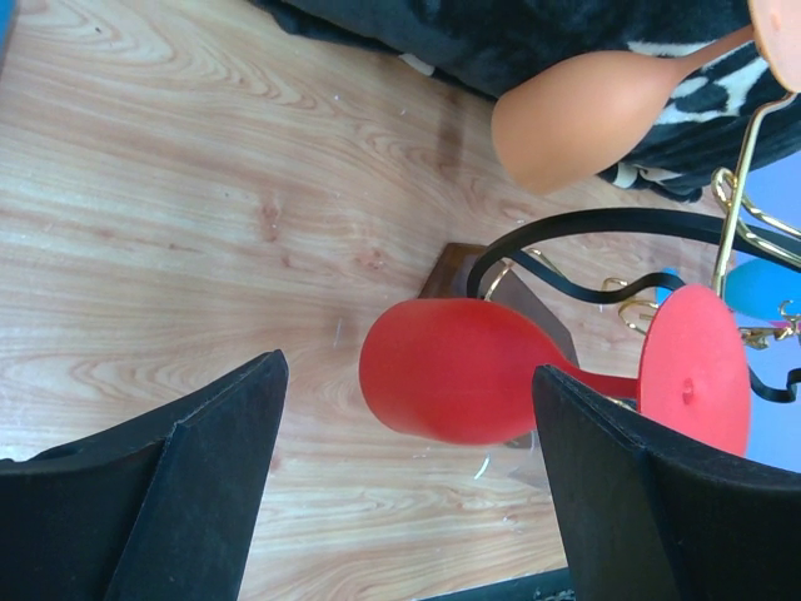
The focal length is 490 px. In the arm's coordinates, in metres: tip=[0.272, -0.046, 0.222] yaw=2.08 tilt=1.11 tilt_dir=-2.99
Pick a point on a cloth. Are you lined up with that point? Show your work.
Cloth: pixel (484, 46)
Spot straight below the gripper: (224, 361)
Offset right in the picture ≈ 0.132 m
Offset up in the picture ≈ 0.220 m
Picture right, in the arm's axes = (cos(yaw), sin(yaw)) = (cos(2.08), sin(2.08)) = (-0.487, 0.873)
Picture up, in the arm's axes = (-sin(yaw), cos(yaw)) = (-0.873, -0.487)
Move = offset right × picture right + offset up × picture up = 0.132 × (-0.487, 0.873) + 0.220 × (-0.873, -0.487) = (-0.256, 0.008) m
Goal = tip + move = (0.272, -0.046) + (-0.256, 0.008) = (0.016, -0.038) m
Length of the move = √((-0.256)² + 0.008²) = 0.256 m
Lined up (within 0.02 m)? 0.256 ≥ 0.02, so no
